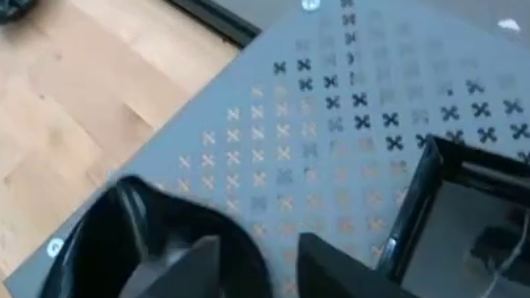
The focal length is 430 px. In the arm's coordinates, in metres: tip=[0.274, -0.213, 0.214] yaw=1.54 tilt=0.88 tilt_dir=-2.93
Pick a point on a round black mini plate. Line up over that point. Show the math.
Round black mini plate: at (120, 267)
Spot straight below the gripper: (274, 282)
Gap right in the image ≈ -0.056 m
Gap up in the image ≈ 0.010 m
Image right, in the arm's axes = (cos(yaw), sin(yaw)) = (cos(1.54), sin(1.54)) = (0.031, 1.000)
Image up, in the arm's axes = (-sin(yaw), cos(yaw)) = (-1.000, 0.031)
Move = gap right × image right + gap up × image up = -0.056 × (0.031, 1.000) + 0.010 × (-1.000, 0.031) = (-0.012, -0.056) m
Target = tip + move = (0.274, -0.213) + (-0.012, -0.056) = (0.262, -0.269) m
Distance to move = √((-0.012)² + (-0.056)²) = 0.057 m
Lined up before the move (within 0.02 m)? 0.057 ≥ 0.02, so no
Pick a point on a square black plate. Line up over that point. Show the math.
Square black plate: at (501, 242)
Spot straight below the gripper: (274, 282)
Gap right in the image ≈ 0.070 m
Gap up in the image ≈ 0.008 m
Image right, in the arm's axes = (cos(yaw), sin(yaw)) = (cos(1.54), sin(1.54)) = (0.031, 1.000)
Image up, in the arm's axes = (-sin(yaw), cos(yaw)) = (-1.000, 0.031)
Move = gap right × image right + gap up × image up = 0.070 × (0.031, 1.000) + 0.008 × (-1.000, 0.031) = (-0.006, 0.070) m
Target = tip + move = (0.274, -0.213) + (-0.006, 0.070) = (0.268, -0.143) m
Distance to move = √((-0.006)² + 0.070²) = 0.070 m
Lined up before the move (within 0.02 m)? 0.070 ≥ 0.02, so no
